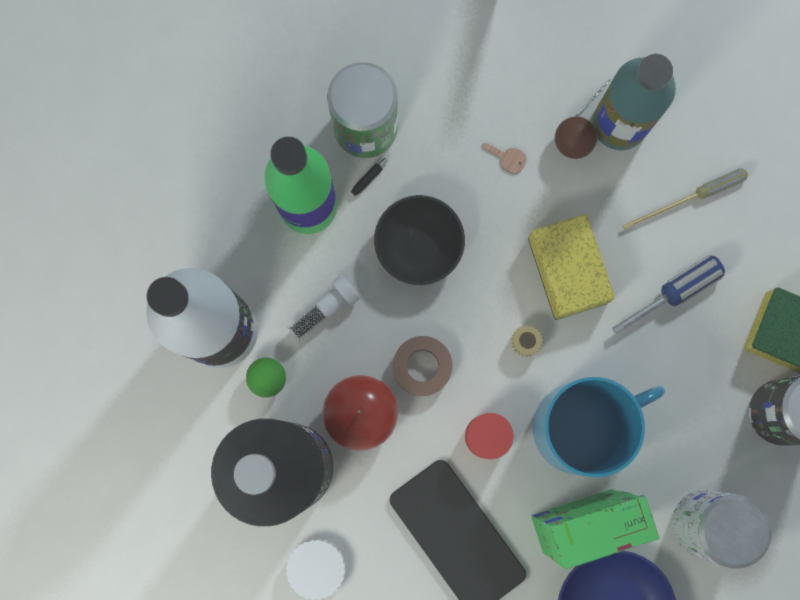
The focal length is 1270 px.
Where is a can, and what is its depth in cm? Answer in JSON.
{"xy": [363, 109], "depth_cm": 118.7}
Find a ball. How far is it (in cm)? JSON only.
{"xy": [575, 137], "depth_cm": 126.6}
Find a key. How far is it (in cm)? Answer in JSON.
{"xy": [508, 158], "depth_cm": 130.3}
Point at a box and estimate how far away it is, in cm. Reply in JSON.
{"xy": [595, 527], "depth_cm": 109.0}
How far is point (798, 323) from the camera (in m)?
1.249
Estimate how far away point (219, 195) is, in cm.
130.2
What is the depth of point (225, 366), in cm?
126.8
